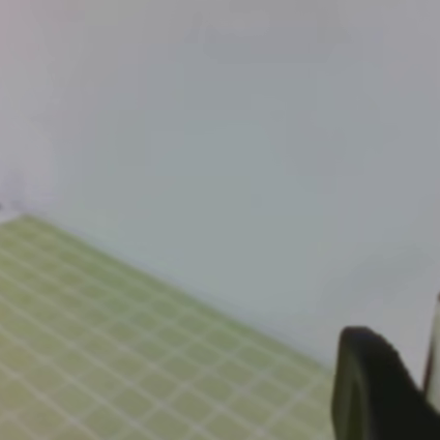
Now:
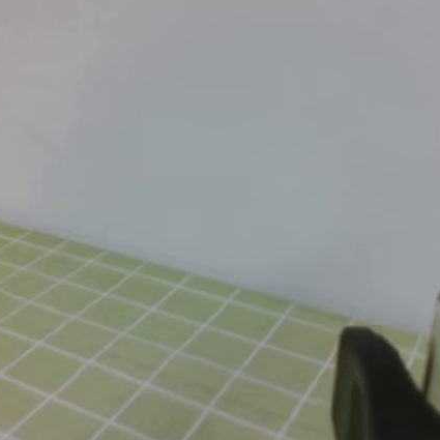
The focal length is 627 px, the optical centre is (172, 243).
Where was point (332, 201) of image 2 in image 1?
[362, 307]
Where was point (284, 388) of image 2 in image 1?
[307, 426]
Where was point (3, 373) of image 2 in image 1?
[131, 381]
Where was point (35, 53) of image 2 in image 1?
[176, 163]
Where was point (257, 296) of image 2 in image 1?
[301, 358]
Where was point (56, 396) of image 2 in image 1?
[164, 402]
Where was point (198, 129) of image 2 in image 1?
[279, 240]
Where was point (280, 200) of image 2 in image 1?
[327, 298]
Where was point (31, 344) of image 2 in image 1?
[148, 364]
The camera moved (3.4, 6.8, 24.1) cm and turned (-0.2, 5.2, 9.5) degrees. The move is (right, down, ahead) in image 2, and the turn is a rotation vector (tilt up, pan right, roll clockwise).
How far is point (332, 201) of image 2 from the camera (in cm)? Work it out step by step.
Match in image 1: (362, 307)
Lens distortion: small
With the camera's turn undone = (362, 307) rotated by (0.2, -5.2, -9.5) degrees = (309, 276)
Shift in y = 276 − 201 = 75 px
Pixels from centre = 276 − 243 = 33 px
Depth = (focal length × move down − pixels from centre × move ahead) ÷ shift = (627 × 6.8 − 33 × 24.1) ÷ 75 = (4263.6 − 795.3) ÷ 75 = 3468.3 ÷ 75 = 46.2 cm
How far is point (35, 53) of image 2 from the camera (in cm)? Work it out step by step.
Match in image 1: (176, 163)
Lens distortion: small
With the camera's turn undone = (176, 163) rotated by (0.2, -5.2, -9.5) degrees = (106, 166)
Shift in y = 166 − 53 = 113 px
Pixels from centre = 166 − 243 = -77 px
Depth = (focal length × move down − pixels from centre × move ahead) ÷ shift = (627 × 6.8 − (-77) × 24.1) ÷ 113 = (4263.6 − (-1855.7)) ÷ 113 = 6119.3 ÷ 113 = 54.2 cm
